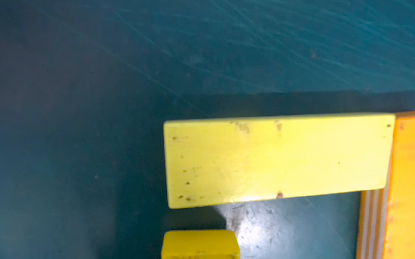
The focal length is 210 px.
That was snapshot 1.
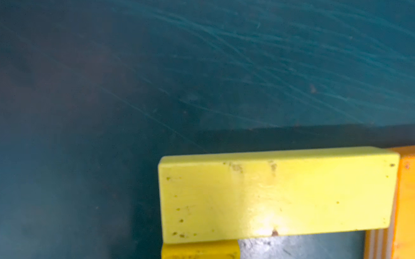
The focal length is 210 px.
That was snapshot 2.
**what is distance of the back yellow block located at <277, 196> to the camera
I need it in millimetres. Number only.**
78

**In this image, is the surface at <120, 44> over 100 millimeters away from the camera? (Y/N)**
N

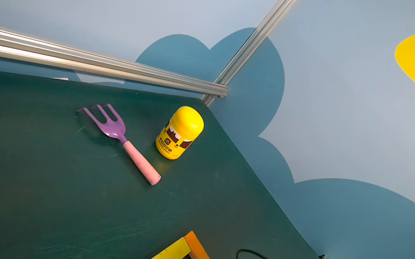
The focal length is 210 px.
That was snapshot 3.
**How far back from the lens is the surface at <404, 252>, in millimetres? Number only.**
584

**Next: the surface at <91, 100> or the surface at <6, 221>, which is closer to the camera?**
surface at <6, 221>

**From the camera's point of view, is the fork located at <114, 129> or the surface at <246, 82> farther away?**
surface at <246, 82>

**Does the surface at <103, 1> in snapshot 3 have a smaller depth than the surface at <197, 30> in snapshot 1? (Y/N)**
N

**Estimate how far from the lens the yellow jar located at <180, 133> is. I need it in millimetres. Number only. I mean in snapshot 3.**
450

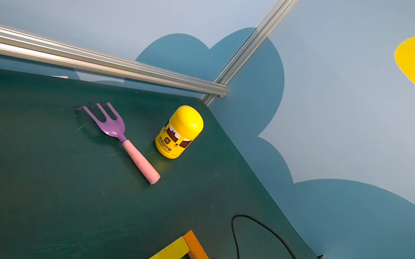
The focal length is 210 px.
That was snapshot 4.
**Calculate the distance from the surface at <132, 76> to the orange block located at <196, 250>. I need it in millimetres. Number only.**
373

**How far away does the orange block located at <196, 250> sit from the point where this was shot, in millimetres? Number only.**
376

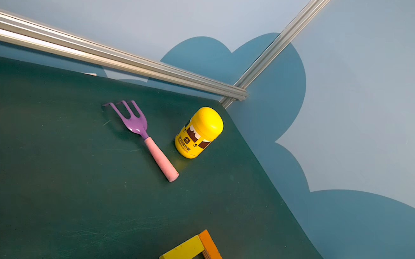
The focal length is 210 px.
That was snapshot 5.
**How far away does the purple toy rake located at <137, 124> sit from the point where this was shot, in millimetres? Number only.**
435

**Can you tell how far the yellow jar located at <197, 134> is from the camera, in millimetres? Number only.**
462

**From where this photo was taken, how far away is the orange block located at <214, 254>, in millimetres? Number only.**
382

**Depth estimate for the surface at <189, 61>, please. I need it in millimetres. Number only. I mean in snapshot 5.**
610

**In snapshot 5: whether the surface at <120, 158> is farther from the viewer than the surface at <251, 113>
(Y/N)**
N

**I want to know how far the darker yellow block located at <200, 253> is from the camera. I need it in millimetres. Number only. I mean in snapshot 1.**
74

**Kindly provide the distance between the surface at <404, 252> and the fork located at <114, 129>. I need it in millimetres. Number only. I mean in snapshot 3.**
811

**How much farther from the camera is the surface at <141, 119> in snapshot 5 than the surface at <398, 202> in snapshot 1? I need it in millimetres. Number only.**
364

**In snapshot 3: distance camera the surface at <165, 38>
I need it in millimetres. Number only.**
543

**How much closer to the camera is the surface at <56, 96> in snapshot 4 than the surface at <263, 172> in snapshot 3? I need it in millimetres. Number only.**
377

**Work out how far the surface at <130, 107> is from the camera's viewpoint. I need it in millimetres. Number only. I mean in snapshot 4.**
519

